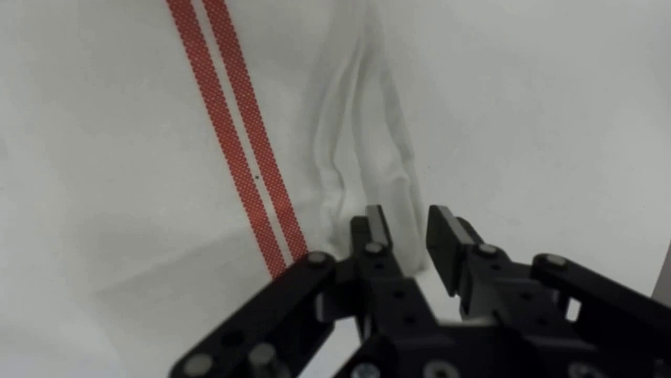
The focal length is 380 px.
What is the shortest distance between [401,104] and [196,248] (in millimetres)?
140

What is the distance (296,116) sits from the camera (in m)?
0.198

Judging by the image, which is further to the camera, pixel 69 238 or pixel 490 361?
pixel 69 238

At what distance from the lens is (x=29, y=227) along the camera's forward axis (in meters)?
0.180

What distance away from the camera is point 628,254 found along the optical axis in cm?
37.7

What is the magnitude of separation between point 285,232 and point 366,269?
10.3 cm

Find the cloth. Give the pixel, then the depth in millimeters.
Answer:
(131, 132), 184 millimeters

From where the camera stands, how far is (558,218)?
0.323 metres

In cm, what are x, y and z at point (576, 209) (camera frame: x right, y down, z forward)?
(20.4, 1.6, 32.7)

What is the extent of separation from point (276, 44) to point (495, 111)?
0.522 feet

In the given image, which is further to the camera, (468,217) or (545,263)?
(468,217)

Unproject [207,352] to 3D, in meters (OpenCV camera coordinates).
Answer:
(-0.029, 0.036, 0.085)

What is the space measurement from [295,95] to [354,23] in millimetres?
49

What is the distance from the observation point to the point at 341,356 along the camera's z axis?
0.876ft

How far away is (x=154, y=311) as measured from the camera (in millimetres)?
212

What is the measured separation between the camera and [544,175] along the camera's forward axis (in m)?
0.301

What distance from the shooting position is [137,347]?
216 mm
